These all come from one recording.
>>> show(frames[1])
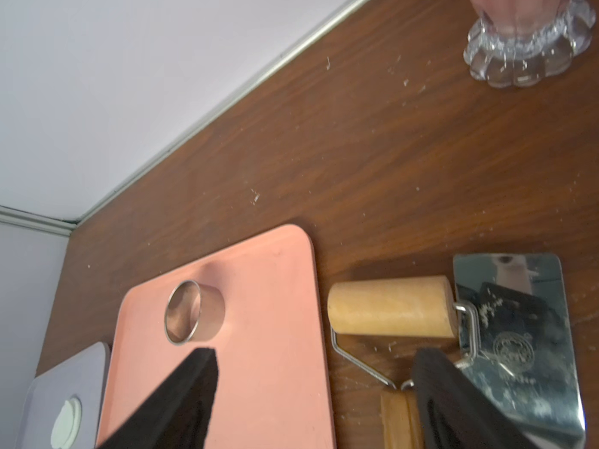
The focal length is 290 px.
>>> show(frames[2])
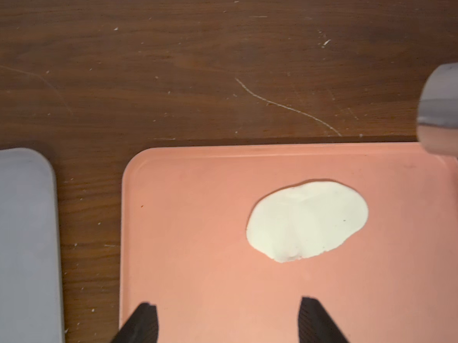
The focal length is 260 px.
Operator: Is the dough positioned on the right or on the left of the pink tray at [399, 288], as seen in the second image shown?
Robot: Left.
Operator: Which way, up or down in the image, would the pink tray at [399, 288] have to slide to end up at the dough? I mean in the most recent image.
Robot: Up.
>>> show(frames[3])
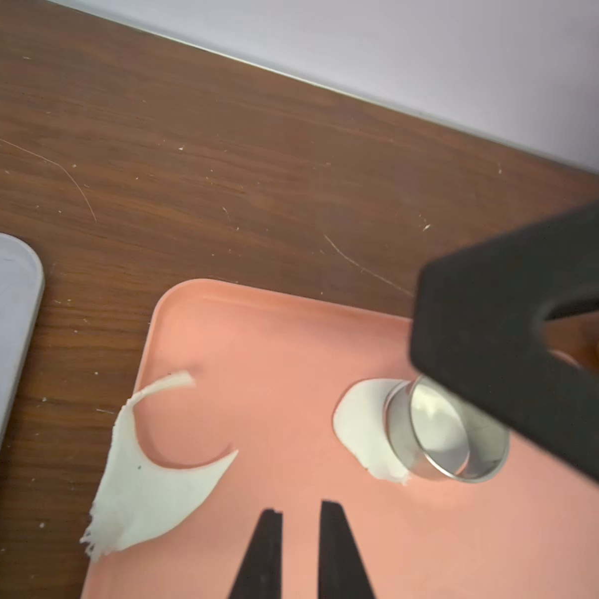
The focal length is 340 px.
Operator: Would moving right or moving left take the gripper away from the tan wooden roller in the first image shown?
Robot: Left.
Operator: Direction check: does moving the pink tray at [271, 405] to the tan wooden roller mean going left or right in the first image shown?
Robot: Right.
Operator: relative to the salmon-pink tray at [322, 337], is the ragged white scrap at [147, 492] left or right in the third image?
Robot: Left.
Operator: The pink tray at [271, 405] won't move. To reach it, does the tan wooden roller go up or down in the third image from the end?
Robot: Down.
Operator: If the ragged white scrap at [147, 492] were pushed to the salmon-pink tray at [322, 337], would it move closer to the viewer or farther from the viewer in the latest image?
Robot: Farther.
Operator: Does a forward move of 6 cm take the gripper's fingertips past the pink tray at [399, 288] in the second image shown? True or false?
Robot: False.
